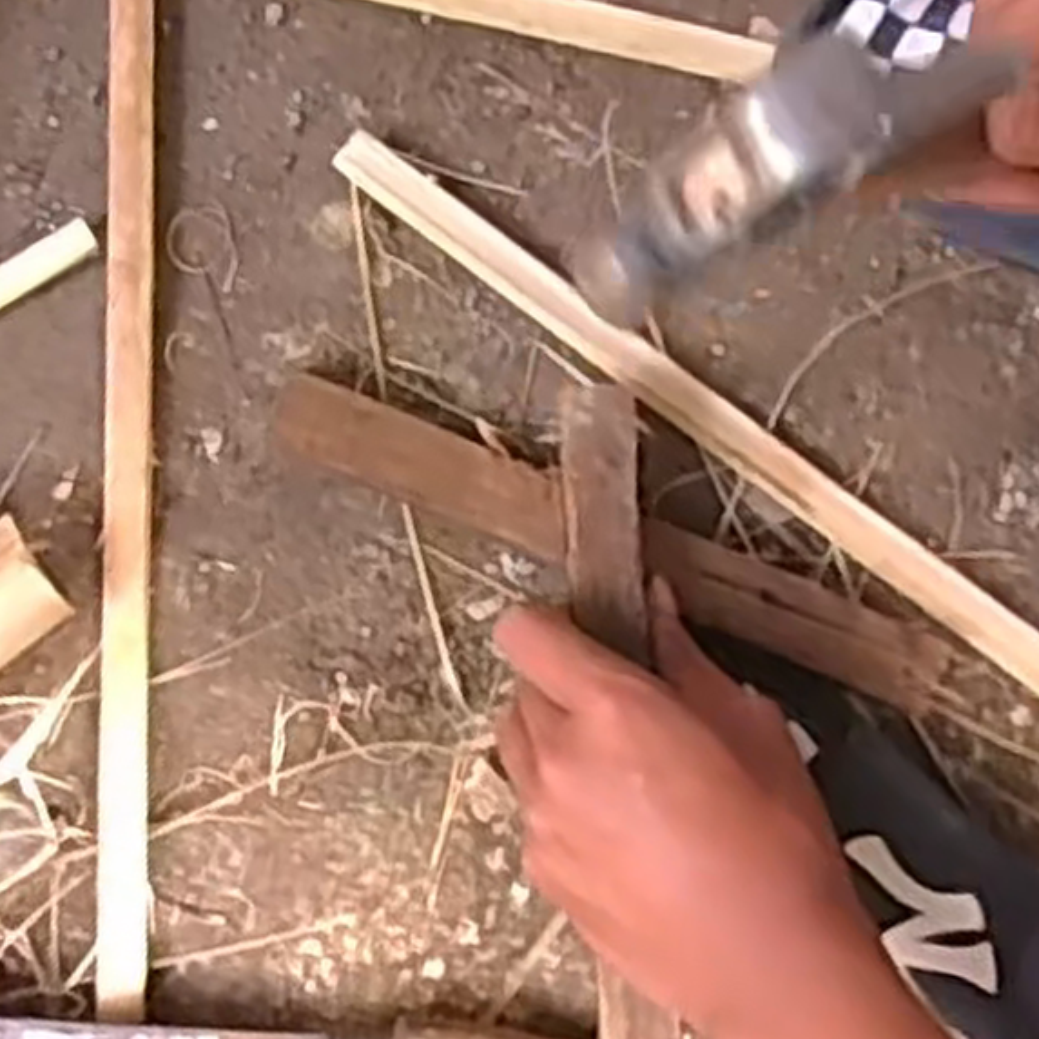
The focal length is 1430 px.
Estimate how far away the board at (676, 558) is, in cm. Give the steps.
Edge pixels: (278, 404), (943, 682)
Physical size ≈ 25.4 cm
Size in pixels = √((943 - 278)² + (682 - 404)²) = 721 px
Distance = focal length × physical size / size in pixels = 1430 × 25.4 / 721 = 50.4 cm
